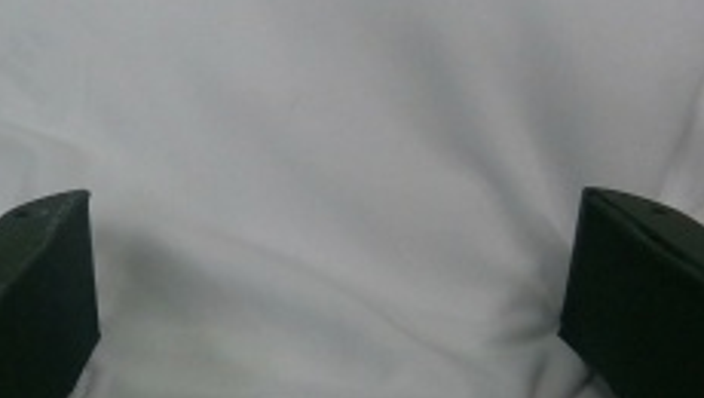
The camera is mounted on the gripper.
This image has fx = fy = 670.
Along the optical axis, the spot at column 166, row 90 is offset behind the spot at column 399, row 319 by 3.2 centimetres.
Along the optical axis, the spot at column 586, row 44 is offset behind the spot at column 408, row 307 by 2.3 centimetres.
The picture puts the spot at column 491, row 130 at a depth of 13.9 centimetres.
